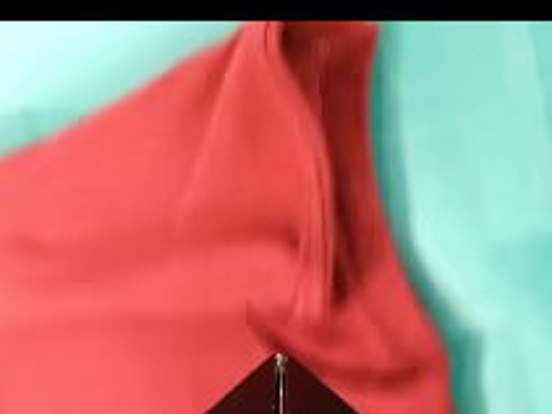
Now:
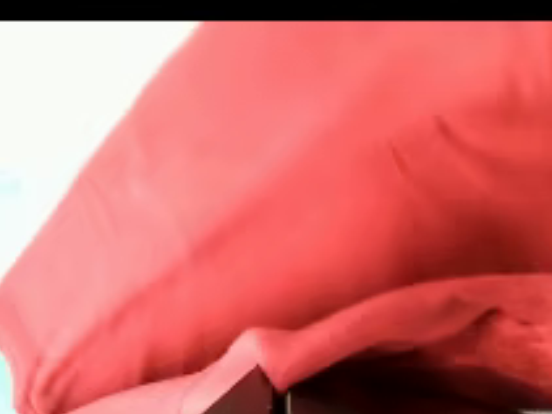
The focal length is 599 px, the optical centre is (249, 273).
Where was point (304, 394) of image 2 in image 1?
on the gripper
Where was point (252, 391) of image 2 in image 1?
on the gripper
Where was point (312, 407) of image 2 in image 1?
on the gripper
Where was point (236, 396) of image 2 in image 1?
on the gripper
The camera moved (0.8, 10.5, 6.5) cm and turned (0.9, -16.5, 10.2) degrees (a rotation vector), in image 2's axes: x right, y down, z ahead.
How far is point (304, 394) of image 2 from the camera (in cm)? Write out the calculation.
Match in image 1: it moves with the camera, so can't triangulate
Depth by eye ≈ 13.2 cm
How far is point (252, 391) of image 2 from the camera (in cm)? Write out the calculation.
Match in image 1: it moves with the camera, so can't triangulate
Depth by eye ≈ 13.4 cm
